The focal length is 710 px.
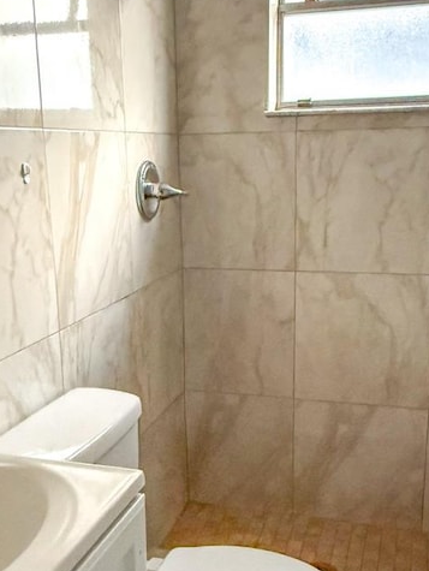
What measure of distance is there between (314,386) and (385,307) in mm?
372

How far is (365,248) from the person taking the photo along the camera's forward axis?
7.67 ft

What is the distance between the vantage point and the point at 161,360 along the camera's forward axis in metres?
2.34

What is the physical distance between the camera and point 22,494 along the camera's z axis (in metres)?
1.08

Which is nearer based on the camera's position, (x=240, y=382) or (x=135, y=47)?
(x=135, y=47)

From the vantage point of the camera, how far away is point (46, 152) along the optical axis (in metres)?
1.58

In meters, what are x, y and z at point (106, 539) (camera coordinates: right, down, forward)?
(-0.15, 0.36, 0.98)

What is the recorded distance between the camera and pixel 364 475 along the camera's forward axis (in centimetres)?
246

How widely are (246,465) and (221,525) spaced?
240mm

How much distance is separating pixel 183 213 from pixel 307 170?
1.47ft

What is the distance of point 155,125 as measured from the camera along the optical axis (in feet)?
7.34

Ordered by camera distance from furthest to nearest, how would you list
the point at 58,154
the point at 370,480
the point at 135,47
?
the point at 370,480 > the point at 135,47 > the point at 58,154

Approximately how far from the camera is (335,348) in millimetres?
2423

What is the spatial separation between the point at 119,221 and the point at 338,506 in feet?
4.29

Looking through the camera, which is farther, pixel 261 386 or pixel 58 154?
pixel 261 386

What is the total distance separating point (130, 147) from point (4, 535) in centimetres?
126

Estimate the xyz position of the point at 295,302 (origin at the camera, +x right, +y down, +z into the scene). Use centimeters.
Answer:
(28, 6, 244)

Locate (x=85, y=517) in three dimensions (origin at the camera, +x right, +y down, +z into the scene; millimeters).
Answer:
(-177, 320, 955)

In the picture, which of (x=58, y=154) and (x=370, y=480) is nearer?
(x=58, y=154)

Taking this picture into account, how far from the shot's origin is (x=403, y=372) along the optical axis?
237 cm

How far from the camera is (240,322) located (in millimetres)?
2495

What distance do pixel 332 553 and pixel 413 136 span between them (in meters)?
1.35

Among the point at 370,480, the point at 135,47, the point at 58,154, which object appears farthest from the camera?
the point at 370,480
